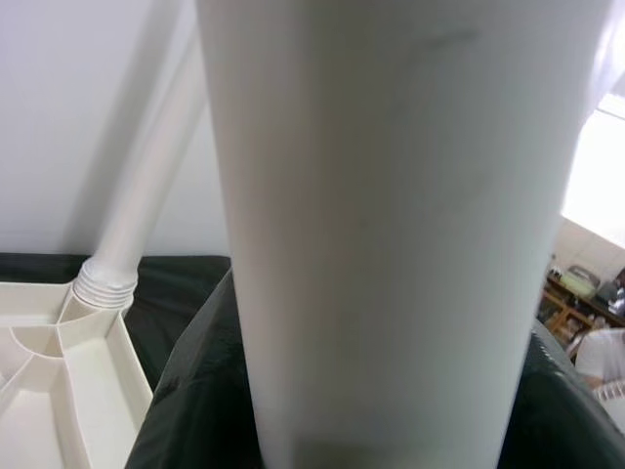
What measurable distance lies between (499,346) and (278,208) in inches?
1.56

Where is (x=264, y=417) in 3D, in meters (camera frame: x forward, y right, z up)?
(0.061, -0.009, -0.028)

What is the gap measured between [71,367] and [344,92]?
378 millimetres

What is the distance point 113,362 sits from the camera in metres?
0.354

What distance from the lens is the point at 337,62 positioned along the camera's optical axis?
0.143ft

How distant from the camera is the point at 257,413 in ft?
0.202

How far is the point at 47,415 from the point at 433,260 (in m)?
0.360

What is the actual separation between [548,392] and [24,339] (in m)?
0.387

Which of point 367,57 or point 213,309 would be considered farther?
point 213,309

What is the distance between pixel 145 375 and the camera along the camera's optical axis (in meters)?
0.377

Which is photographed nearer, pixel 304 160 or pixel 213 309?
pixel 304 160

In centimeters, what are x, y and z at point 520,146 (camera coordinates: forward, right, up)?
(4.7, 2.4, 1.1)

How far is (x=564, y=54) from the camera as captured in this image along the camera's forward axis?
0.148 feet

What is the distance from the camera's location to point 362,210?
49 mm

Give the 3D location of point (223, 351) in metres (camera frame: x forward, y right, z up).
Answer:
(0.062, -0.015, -0.018)

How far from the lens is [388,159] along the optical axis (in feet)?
0.151

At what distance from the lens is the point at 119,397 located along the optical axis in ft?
1.074

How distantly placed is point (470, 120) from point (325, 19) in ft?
0.064

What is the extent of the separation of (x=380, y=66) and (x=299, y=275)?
2.8 cm

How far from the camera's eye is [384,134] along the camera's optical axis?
0.045 m
